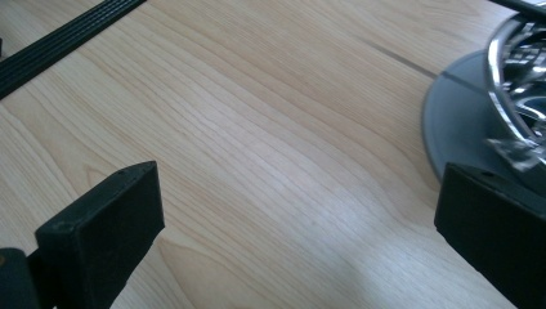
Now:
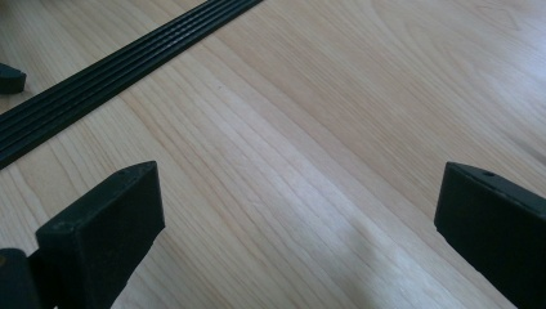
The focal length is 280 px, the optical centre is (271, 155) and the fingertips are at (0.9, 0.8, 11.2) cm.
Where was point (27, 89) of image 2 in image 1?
[4, 55]
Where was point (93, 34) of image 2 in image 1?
[53, 13]
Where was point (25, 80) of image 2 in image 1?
[1, 48]
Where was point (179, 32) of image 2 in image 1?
[119, 2]
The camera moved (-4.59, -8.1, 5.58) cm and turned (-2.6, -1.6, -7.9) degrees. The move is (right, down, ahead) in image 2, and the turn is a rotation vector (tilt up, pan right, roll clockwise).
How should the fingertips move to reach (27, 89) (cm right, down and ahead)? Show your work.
Same point in image 1: (4, 55)
Lens distortion: small
Corrected for the turn = (4, 55) rotated by (2.6, 1.6, 7.9) degrees = (30, 8)
Parallax in y = 8 - 89 = -81 px
Pixels from centre = 8 - 155 = -147 px
Depth = (focal length * move down - pixels from centre * move ahead) / parallax = (280 * (-8.1) - (-147) * 5.58) / (-81) = (-2268 - (-820.26)) / (-81) = -1447.74 / (-81) = 17.9 cm
Right of the camera ~ -15.8 cm
Down from the camera ~ -4.2 cm
Offset = (right, down, depth) - fingertips = (-15.8, -4.2, 17.9) - (0.9, 0.8, 11.2) = (-16.7, -5.0, 6.7) cm
If I closed now, would that point be between the fingertips? no
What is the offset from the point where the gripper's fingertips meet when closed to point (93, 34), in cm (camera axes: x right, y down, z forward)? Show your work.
Same point in image 1: (53, 13)
Lens distortion: small
Corrected for the turn = (53, 13) rotated by (2.6, 1.6, 7.9) degrees = (82, -29)
Parallax in y = -29 - 34 = -63 px
Pixels from centre = -29 - 155 = -184 px
Depth = (focal length * move down - pixels from centre * move ahead) / parallax = (280 * (-8.1) - (-184) * 5.58) / (-63) = (-2268 - (-1026.72)) / (-63) = -1241.28 / (-63) = 19.7 cm
Right of the camera ~ -12.7 cm
Down from the camera ~ -8.6 cm
Offset = (right, down, depth) - fingertips = (-12.7, -8.6, 19.7) - (0.9, 0.8, 11.2) = (-13.6, -9.4, 8.5) cm
If I closed now, would that point be between the fingertips? no
